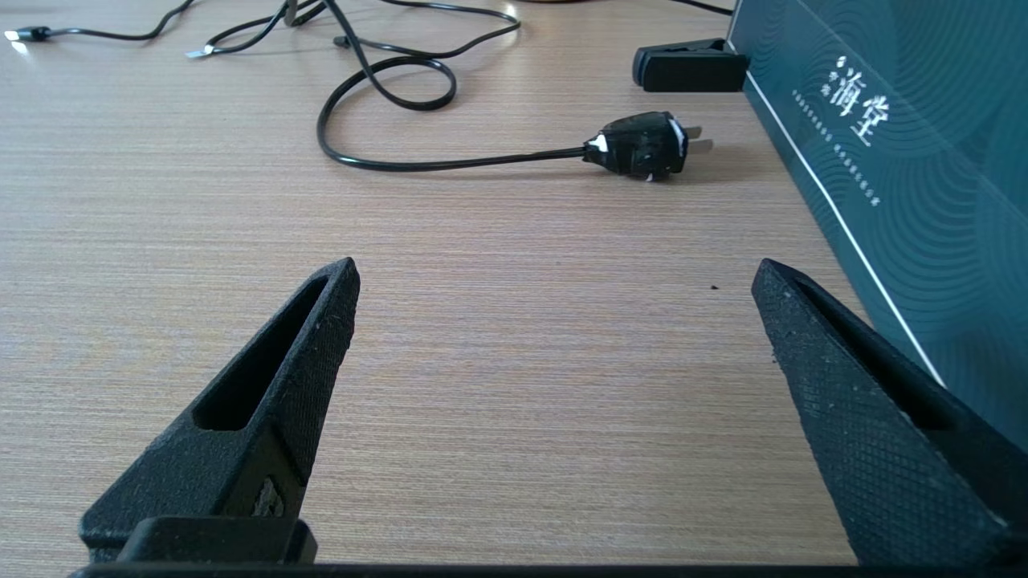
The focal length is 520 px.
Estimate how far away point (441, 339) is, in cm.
18.0
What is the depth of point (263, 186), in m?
0.250
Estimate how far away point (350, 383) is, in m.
0.169
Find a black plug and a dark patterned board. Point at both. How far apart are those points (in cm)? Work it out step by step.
Black plug: at (640, 147), depth: about 22.5 cm
Dark patterned board: at (887, 79), depth: about 17.2 cm
Gap across the image: about 7.2 cm
Depth gap = 22.5 - 17.2 = 5.3 cm
Distance = sqrt(gap across the image^2 + depth gap^2) = sqrt(7.2^2 + 5.3^2) = 8.9 cm
